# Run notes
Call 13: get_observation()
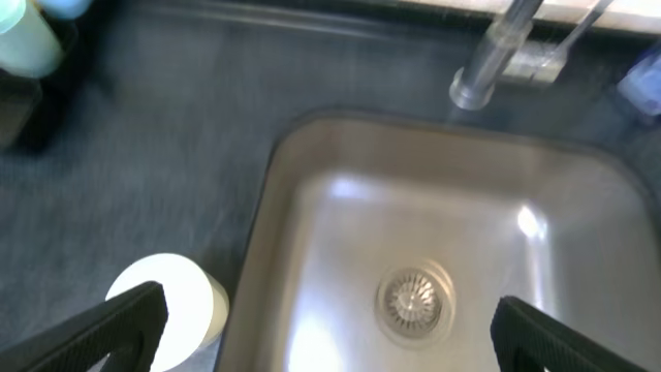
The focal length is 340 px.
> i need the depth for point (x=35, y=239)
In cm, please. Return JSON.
{"result_cm": 33.7}
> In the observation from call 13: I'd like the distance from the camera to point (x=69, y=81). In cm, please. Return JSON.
{"result_cm": 41.6}
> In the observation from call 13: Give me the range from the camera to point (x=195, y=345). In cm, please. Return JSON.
{"result_cm": 21.6}
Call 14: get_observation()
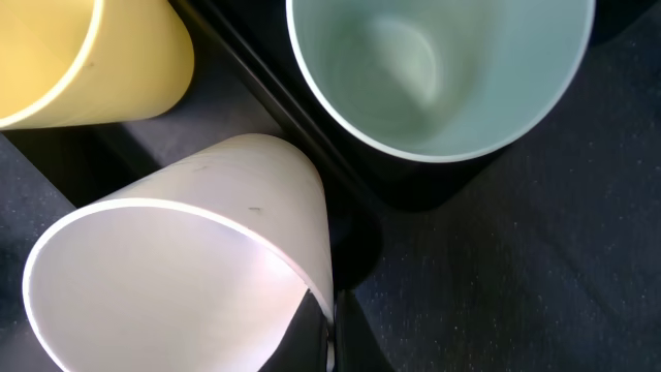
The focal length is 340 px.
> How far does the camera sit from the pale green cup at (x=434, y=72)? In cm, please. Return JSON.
{"result_cm": 16.3}
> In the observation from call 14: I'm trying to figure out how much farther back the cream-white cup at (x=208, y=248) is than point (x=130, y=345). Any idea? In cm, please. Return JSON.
{"result_cm": 3.8}
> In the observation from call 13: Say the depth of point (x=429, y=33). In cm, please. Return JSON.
{"result_cm": 47.2}
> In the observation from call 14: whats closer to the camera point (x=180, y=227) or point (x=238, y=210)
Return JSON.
{"result": "point (x=238, y=210)"}
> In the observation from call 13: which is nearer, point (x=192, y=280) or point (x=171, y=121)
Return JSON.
{"result": "point (x=192, y=280)"}
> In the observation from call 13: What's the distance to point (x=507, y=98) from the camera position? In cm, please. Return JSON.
{"result_cm": 42.3}
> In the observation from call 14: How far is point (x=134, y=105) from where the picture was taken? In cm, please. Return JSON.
{"result_cm": 13.1}
